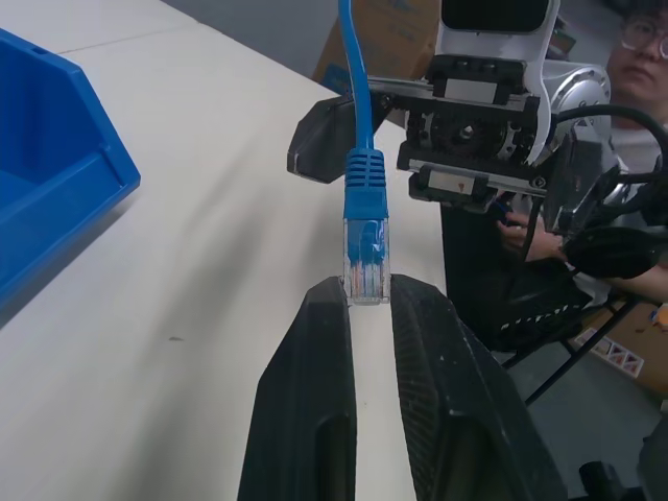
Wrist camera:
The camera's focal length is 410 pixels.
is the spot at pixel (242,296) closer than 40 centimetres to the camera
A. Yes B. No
A. Yes
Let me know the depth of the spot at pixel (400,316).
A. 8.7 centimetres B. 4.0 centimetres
A. 8.7 centimetres
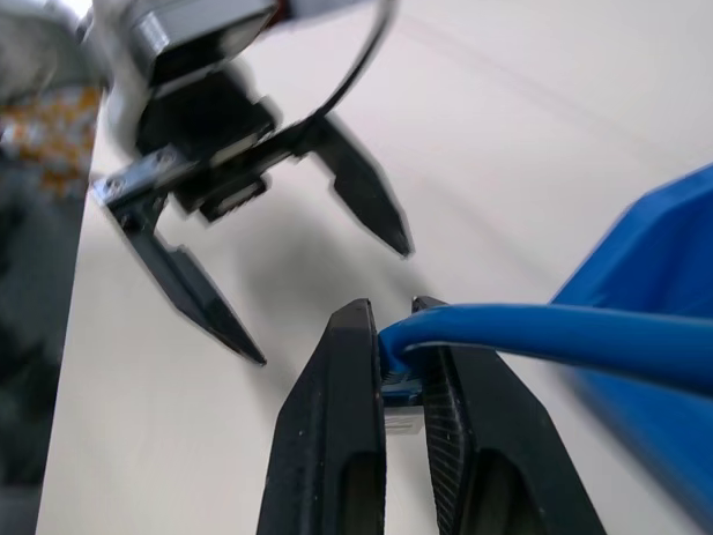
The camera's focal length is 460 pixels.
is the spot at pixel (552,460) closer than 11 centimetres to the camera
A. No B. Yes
B. Yes
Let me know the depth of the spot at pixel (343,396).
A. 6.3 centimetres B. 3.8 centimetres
A. 6.3 centimetres
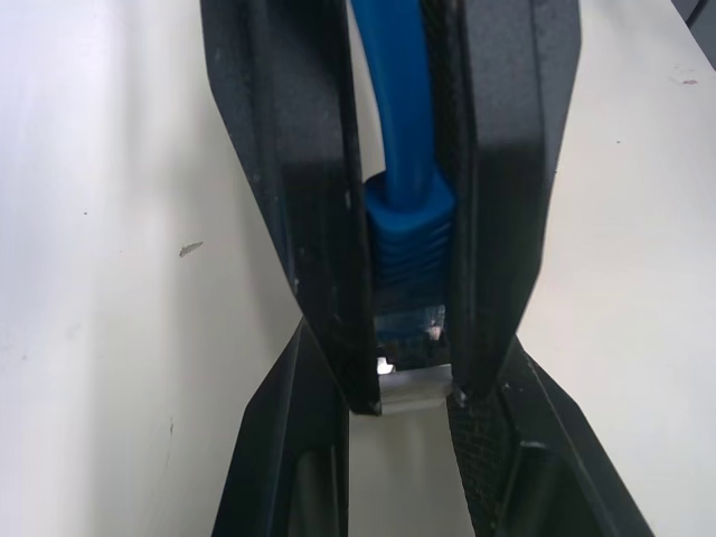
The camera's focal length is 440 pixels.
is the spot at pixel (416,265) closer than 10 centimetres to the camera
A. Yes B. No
A. Yes
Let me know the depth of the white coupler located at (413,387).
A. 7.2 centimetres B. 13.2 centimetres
A. 7.2 centimetres
